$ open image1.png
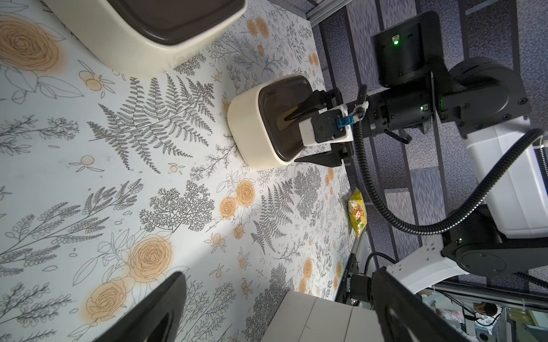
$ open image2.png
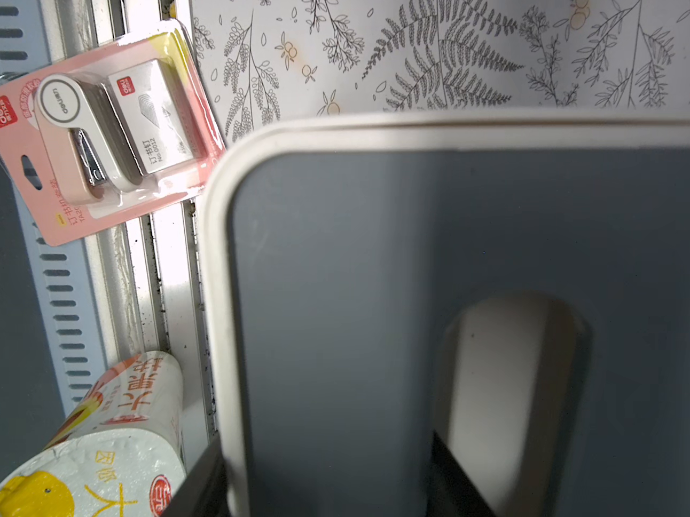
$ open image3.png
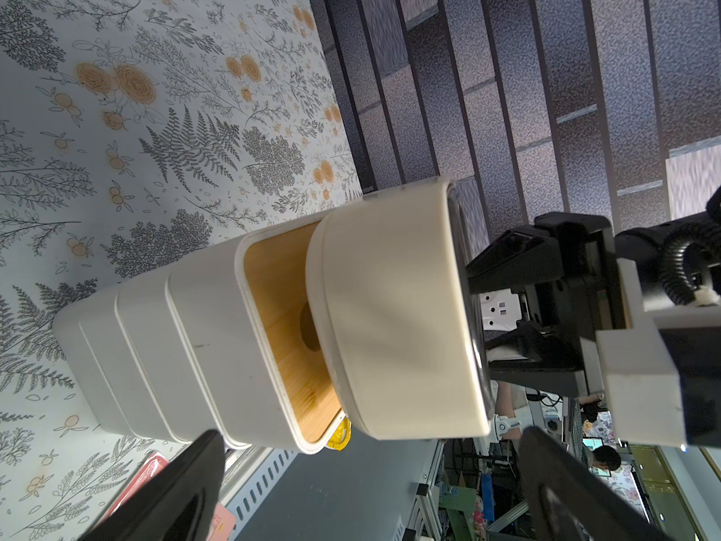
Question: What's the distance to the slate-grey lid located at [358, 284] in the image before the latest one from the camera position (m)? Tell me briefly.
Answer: Its depth is about 0.068 m.

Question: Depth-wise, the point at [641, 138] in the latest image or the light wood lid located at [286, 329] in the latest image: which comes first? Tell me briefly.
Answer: It's the light wood lid located at [286, 329] in the latest image.

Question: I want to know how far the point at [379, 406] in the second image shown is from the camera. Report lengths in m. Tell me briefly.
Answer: It's about 0.075 m away.

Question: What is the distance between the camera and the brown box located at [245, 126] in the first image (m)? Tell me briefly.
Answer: It's roughly 0.271 m from the lens.

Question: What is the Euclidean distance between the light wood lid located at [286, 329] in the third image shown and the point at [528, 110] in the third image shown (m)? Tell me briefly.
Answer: roughly 0.721 m

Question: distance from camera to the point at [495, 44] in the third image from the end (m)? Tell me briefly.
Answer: It's 0.480 m away.

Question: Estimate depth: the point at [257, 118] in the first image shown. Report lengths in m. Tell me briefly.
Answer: 0.256 m from the camera.

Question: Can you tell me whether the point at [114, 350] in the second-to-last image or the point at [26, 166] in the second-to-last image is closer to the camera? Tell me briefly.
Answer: Should be the point at [26, 166] in the second-to-last image.

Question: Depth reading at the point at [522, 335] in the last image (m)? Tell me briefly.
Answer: The depth is 0.220 m.

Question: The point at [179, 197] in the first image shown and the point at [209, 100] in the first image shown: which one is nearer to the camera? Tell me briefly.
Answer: That's the point at [179, 197] in the first image shown.

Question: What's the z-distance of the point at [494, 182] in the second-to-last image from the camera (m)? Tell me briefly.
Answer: About 0.064 m.

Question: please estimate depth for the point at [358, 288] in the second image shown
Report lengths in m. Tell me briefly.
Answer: Depth: 0.068 m.

